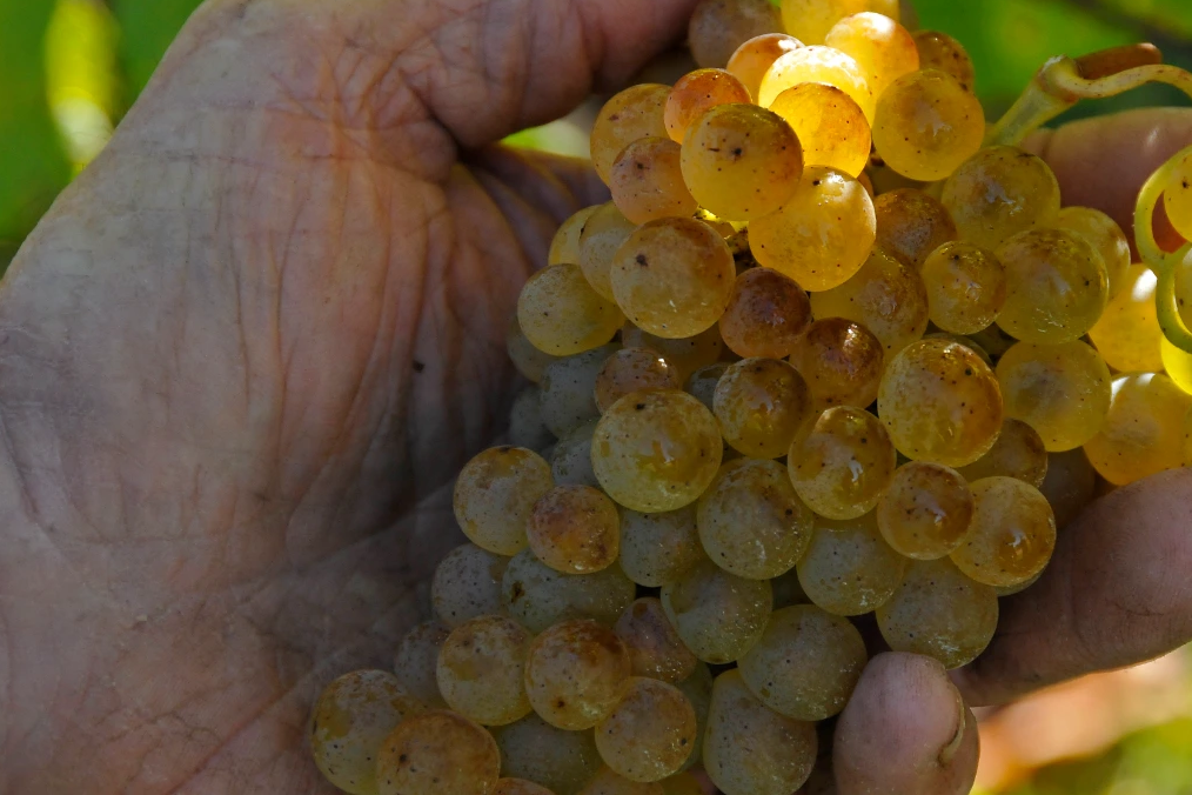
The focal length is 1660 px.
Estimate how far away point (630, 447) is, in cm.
16.1
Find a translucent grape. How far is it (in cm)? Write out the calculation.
Position in the image: (561, 594)
Endpoints: (500, 590), (631, 596)
Size in the image = √((631 - 500)² + (596 - 590)²) = 131 px
True size ≈ 1.4 cm
Distance = focal length × true size / size in the image = 1660 × 1.4 / 131 = 17.7 cm
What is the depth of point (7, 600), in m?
0.186
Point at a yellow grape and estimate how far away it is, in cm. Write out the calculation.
Position in the image: (941, 402)
Endpoints: (899, 352), (983, 453)
Size in the image = √((983 - 899)² + (453 - 352)²) = 131 px
True size ≈ 1.3 cm
Distance = focal length × true size / size in the image = 1660 × 1.3 / 131 = 16.5 cm
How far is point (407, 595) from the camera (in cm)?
20.7
